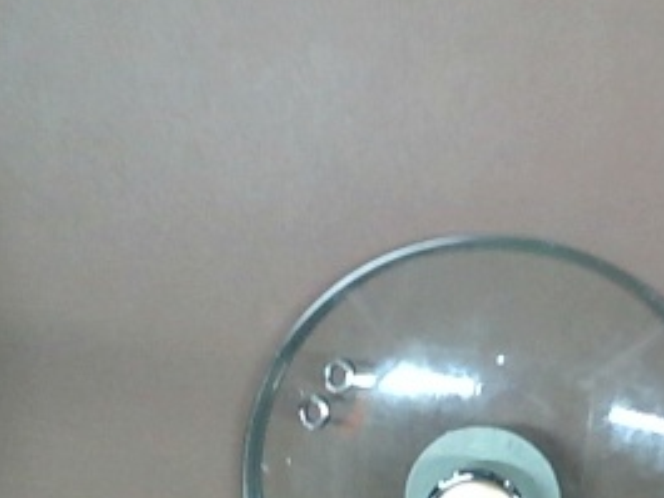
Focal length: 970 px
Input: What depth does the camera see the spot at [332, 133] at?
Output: 472mm.
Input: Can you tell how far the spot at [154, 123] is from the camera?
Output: 493mm.
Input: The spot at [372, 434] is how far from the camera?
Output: 474mm.
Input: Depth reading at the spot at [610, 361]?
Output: 445mm.
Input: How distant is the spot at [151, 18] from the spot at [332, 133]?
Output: 102mm.
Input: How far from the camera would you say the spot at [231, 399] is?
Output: 490mm.
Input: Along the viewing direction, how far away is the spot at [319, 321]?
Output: 477mm.
